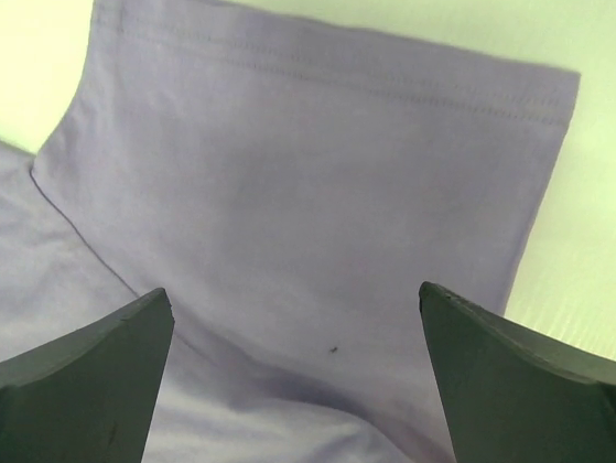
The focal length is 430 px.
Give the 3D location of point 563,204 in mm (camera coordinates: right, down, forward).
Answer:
(113, -12, 192)

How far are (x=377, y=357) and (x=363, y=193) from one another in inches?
3.12

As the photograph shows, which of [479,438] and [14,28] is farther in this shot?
[14,28]

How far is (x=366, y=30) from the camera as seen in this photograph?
191 millimetres

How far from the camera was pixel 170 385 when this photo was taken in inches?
8.48

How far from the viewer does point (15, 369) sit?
3.13 inches

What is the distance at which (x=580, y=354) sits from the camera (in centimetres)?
8.6

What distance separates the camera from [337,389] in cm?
21.0

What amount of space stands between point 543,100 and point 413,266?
0.091m

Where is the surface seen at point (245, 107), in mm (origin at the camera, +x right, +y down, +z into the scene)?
(-29, -57, 198)

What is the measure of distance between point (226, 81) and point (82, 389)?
0.151 metres

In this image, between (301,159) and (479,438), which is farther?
(301,159)

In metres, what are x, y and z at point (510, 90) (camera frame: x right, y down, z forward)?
(0.088, -0.061, 0.189)

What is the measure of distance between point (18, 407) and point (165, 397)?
16.2cm

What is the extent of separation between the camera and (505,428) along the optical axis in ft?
0.296

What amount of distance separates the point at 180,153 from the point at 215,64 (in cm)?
4.4

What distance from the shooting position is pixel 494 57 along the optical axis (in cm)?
18.8

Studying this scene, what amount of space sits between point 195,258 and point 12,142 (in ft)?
0.352

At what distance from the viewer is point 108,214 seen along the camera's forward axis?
20.8 cm

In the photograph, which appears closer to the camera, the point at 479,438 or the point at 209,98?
the point at 479,438

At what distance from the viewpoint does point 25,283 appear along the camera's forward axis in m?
0.216
